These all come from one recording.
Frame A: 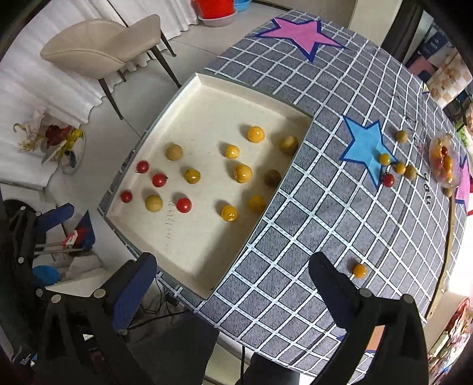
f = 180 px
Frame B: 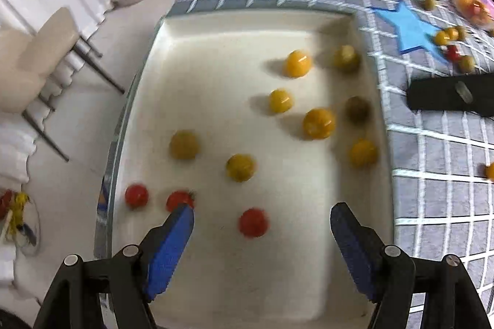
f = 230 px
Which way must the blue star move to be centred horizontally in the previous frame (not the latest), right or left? left
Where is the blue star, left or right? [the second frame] right
